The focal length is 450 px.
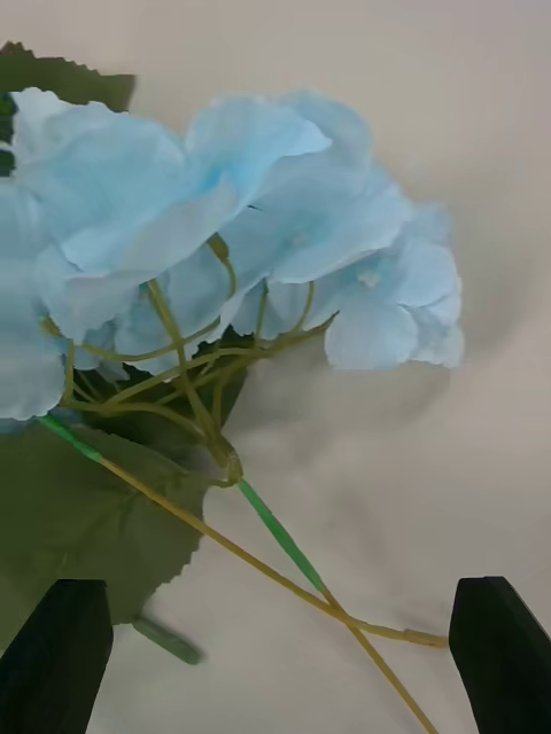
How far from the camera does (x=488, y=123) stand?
0.470 feet

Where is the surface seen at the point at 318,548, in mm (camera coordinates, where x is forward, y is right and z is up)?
(172, 19, -69)

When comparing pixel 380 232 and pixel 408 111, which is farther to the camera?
pixel 408 111

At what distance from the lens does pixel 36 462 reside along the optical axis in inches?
6.45

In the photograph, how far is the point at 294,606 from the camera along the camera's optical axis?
17.7cm

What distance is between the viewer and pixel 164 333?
12.1cm

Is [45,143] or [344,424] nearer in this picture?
[45,143]

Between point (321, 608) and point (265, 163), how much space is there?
15.2 centimetres

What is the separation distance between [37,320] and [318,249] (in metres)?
0.073

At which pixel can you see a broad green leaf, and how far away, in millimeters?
(80, 516), 172 millimeters

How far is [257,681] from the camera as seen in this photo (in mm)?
185

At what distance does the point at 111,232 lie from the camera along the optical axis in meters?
0.096

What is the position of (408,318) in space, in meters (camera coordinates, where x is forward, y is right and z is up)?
(0.119, 0.037, 0.013)

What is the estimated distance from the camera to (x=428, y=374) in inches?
6.15

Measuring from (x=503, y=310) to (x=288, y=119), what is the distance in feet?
0.323

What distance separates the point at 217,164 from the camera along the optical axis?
9.4 cm

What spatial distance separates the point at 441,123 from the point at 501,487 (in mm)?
124
